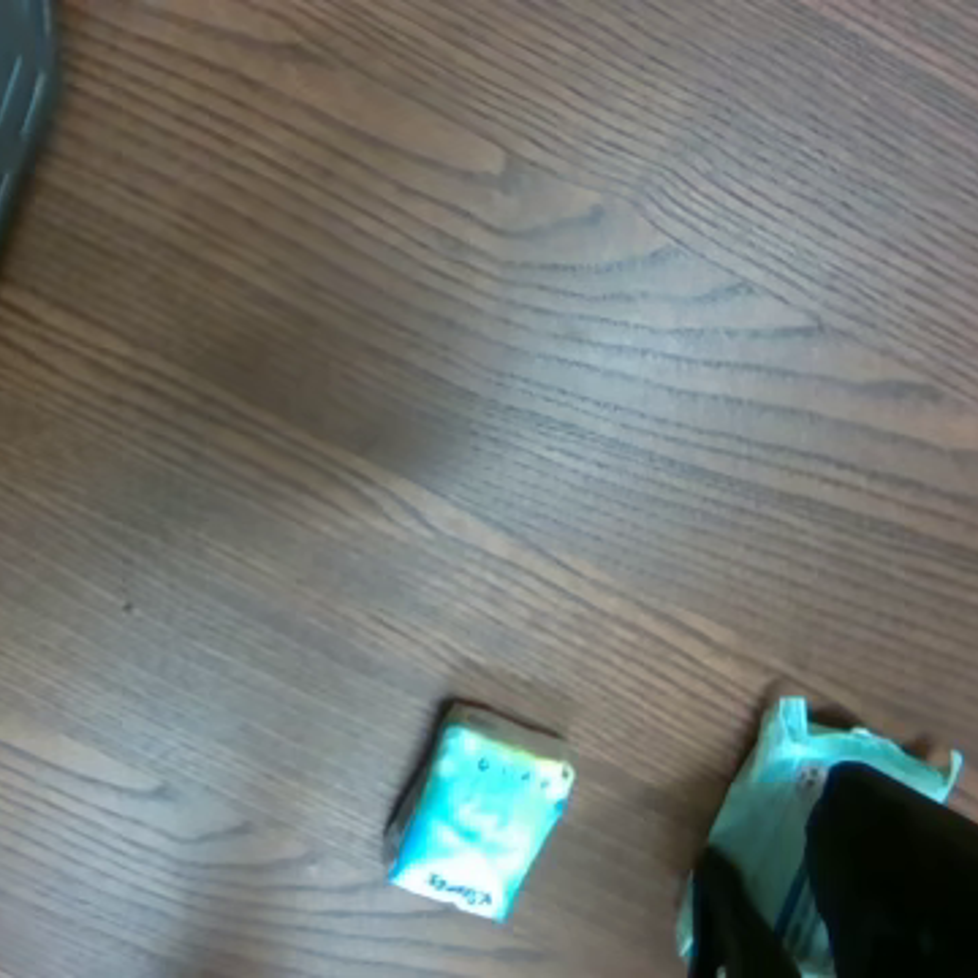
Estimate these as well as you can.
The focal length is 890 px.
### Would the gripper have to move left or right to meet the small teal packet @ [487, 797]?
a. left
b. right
b

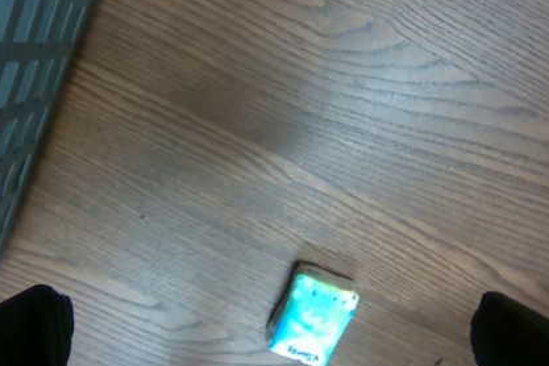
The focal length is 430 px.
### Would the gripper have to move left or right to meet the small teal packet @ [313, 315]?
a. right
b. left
a

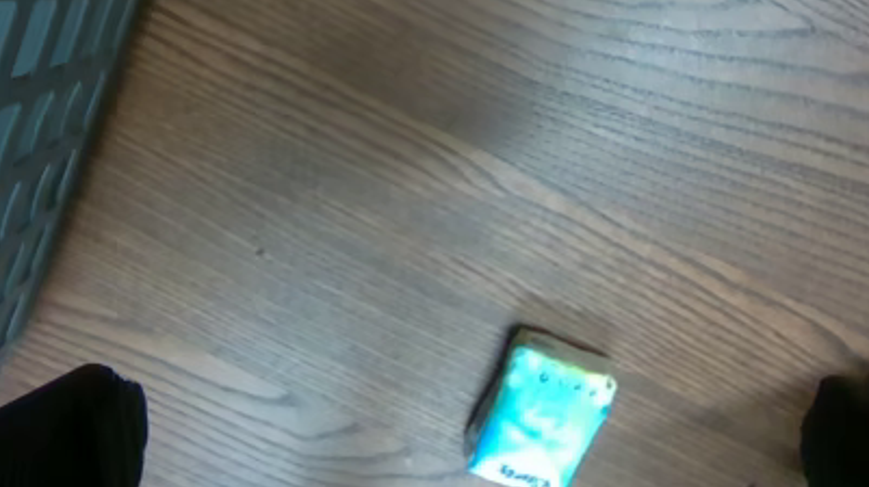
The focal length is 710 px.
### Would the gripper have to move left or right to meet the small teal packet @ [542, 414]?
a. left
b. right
b

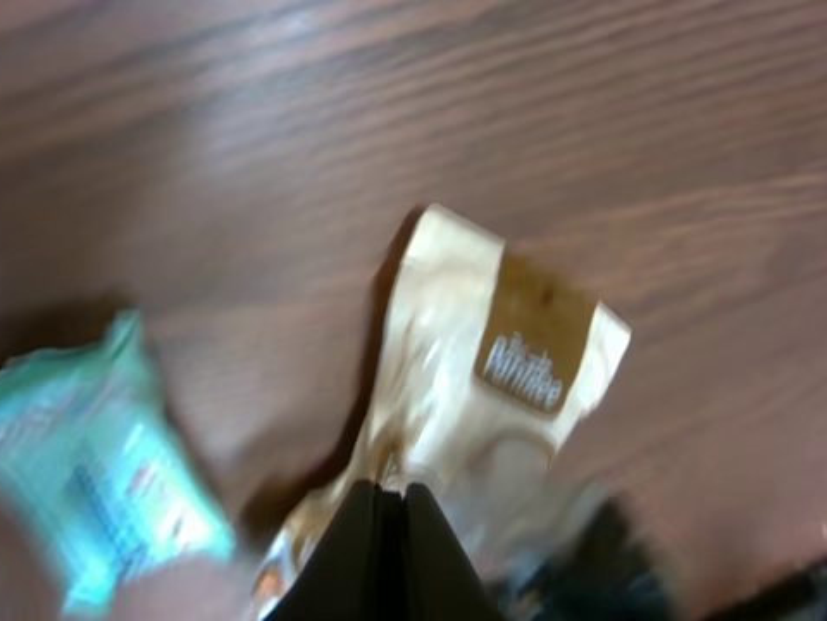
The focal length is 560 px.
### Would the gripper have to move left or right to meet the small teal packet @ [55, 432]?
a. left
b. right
a

